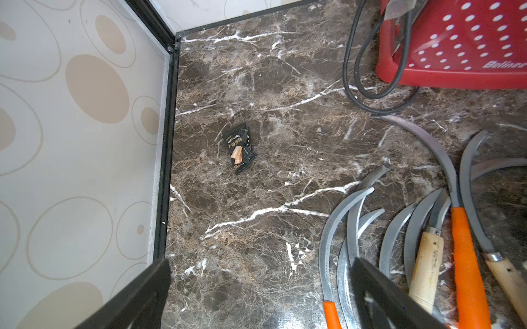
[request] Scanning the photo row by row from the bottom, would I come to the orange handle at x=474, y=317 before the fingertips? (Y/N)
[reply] Y.
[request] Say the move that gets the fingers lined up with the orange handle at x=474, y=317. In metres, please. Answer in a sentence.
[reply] For a straight-on approach to the orange handle at x=474, y=317, shift the end effector 0.258 m right and 0.167 m down.
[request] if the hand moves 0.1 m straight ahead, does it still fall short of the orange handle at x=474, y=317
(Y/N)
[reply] N
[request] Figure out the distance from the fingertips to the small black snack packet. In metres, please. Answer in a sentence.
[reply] The distance from the fingertips to the small black snack packet is 0.258 m.
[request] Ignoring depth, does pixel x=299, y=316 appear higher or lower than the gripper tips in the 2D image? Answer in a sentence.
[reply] In the 2D image, pixel x=299, y=316 appears lower than the gripper tips.
